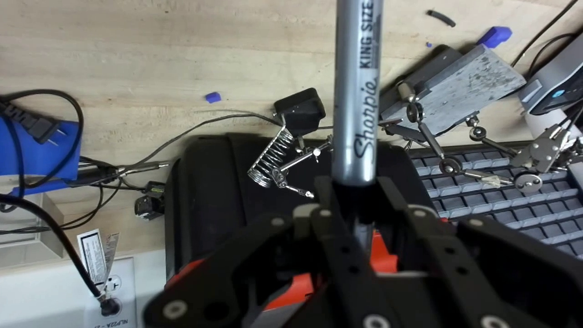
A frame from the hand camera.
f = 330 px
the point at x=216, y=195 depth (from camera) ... 39.4 centimetres.
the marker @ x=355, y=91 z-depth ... 15.0 centimetres.
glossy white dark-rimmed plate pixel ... Not in the image.
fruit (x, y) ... Not in view.
